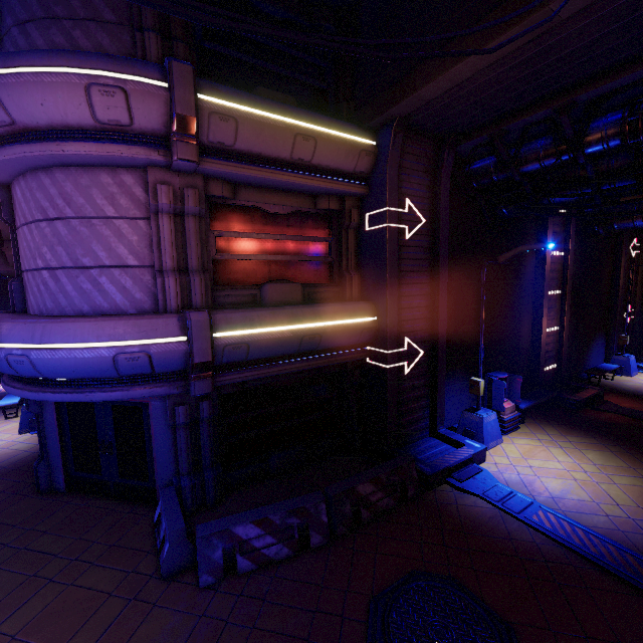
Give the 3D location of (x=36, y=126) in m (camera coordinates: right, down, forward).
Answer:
(-5.14, -3.53, 5.80)

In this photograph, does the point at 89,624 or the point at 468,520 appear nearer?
the point at 89,624

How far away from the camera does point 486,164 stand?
9.75 m

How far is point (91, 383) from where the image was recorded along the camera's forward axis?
6473 millimetres

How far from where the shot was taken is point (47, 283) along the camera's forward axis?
6.87 meters

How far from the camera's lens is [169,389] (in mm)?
6684

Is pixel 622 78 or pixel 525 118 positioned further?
pixel 525 118

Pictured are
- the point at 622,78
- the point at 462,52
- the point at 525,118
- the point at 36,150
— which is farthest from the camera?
the point at 525,118

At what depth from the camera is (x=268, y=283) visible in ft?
27.1

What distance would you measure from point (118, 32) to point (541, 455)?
14.7m

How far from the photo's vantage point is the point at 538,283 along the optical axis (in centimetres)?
1346

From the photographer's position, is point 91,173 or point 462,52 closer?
point 462,52

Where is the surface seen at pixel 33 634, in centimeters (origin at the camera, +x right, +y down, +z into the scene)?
(-443, 482, 495)

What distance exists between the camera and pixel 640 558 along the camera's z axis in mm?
5934

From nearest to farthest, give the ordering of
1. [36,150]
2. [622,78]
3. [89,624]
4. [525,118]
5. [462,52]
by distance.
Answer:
1. [462,52]
2. [89,624]
3. [36,150]
4. [622,78]
5. [525,118]

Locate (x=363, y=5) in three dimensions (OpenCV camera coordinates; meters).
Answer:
(1.10, -8.33, 8.48)

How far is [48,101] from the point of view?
18.0 feet

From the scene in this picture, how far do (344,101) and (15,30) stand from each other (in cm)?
706

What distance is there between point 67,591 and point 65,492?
3.50 meters

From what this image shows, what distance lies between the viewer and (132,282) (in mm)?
6855

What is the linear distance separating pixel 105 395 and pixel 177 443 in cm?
190

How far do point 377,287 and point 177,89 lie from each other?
20.3 feet

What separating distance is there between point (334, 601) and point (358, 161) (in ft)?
30.8
